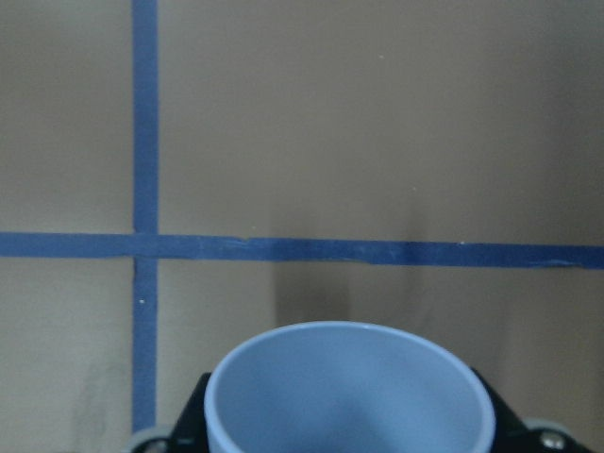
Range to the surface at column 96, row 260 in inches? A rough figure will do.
7 inches
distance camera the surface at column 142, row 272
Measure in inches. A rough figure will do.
7 inches
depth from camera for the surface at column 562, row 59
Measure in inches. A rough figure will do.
7 inches
